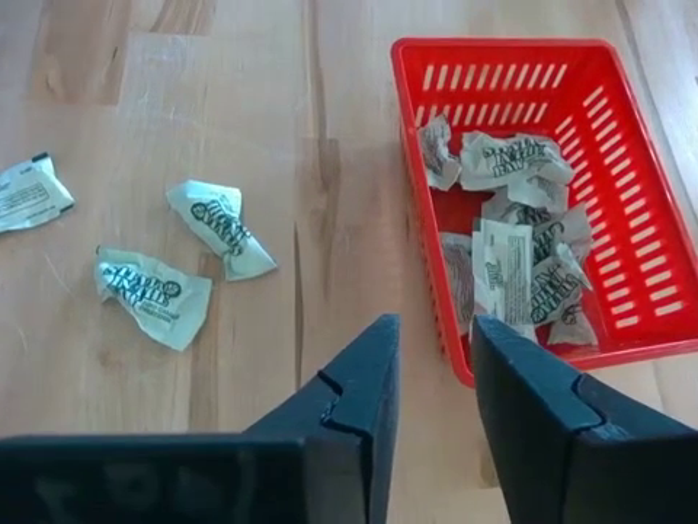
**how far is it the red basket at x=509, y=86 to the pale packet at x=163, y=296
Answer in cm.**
19.1 cm.

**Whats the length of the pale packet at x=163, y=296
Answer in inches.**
1.8 in.

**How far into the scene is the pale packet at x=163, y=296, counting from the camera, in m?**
0.200 m.

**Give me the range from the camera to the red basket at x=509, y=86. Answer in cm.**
24.1 cm.

